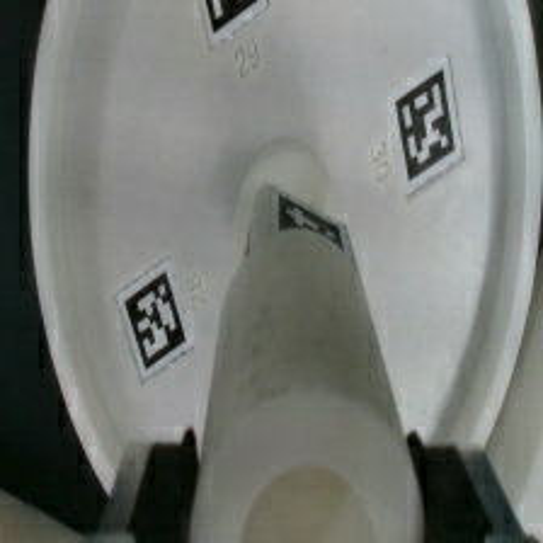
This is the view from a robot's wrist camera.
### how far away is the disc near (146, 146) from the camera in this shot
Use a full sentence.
Measured from the camera, the disc near (146, 146) is 6.0 in away.

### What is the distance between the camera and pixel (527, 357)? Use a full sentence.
Along the camera's viewing axis, pixel (527, 357) is 6.3 in out.

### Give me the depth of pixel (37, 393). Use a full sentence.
The distance from the camera to pixel (37, 393) comes out to 6.7 in.

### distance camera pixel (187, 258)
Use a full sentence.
From where the picture was taken, pixel (187, 258) is about 6.2 in away.

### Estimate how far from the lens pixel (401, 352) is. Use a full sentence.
The depth of pixel (401, 352) is 6.6 in.

